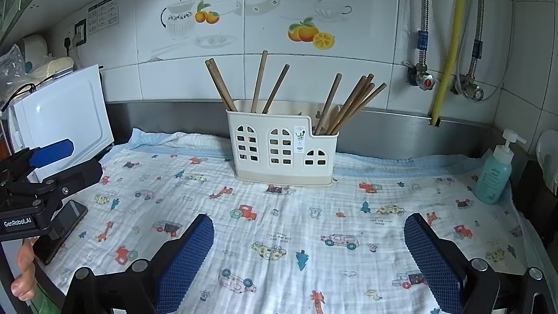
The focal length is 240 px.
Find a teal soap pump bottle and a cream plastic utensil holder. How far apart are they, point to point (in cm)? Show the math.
Teal soap pump bottle: at (497, 170), depth: about 36.7 cm
Cream plastic utensil holder: at (276, 147), depth: about 40.6 cm
Offset across the image: about 44.1 cm
Depth offset = 40.6 - 36.7 = 3.9 cm
Distance = sqrt(offset across the image^2 + depth offset^2) = sqrt(44.1^2 + 3.9^2) = 44.3 cm
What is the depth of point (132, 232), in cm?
29.4
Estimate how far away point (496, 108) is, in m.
0.479
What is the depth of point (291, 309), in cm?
23.1
